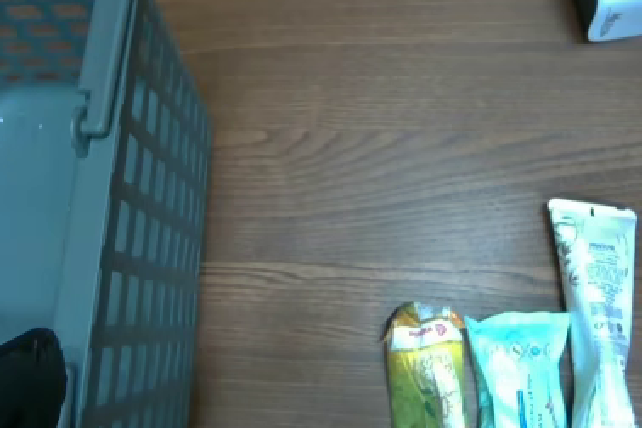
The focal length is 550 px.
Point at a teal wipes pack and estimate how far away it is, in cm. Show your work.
Position in the image: (518, 340)
Edges: (478, 393), (561, 390)
Size in the image = √((561 − 478)² + (393 − 390)²) = 83 px
Real size ≈ 6.2 cm
Distance = focal length × real size / size in the image = 550 × 6.2 / 83 = 41.1 cm
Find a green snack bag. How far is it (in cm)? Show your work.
Position in the image: (423, 335)
Edges: (389, 390), (462, 384)
Size in the image = √((462 − 389)² + (390 − 384)²) = 73 px
Real size ≈ 5.8 cm
Distance = focal length × real size / size in the image = 550 × 5.8 / 73 = 43.7 cm
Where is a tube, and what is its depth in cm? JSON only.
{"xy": [593, 226], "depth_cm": 45.3}
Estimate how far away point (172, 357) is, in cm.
38.4
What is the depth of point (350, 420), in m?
0.446
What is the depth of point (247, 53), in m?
0.544
